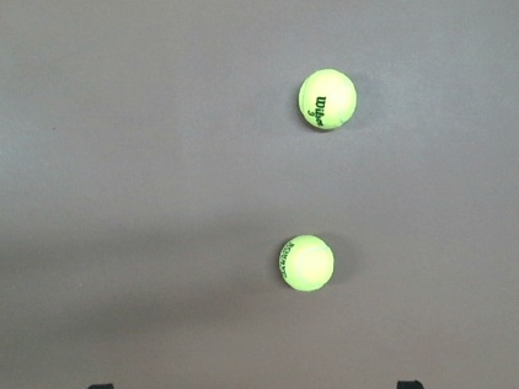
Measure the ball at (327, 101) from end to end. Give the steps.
Real size ≈ 6.6 cm
Opposite edges: (327, 69), (327, 128)
Size in pixels = 128 − 69 = 59 px
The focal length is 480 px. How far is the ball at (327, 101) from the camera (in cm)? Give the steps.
Depth = focal length × real size / size in pixels = 480 × 6.6 / 59 = 53.7 cm
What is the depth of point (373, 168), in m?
0.604
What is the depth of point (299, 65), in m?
0.587
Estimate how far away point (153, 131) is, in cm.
59.7
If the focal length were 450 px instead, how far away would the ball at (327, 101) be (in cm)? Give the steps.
Depth = focal length × real size / size in pixels = 450 × 6.6 / 59 = 50.3 cm
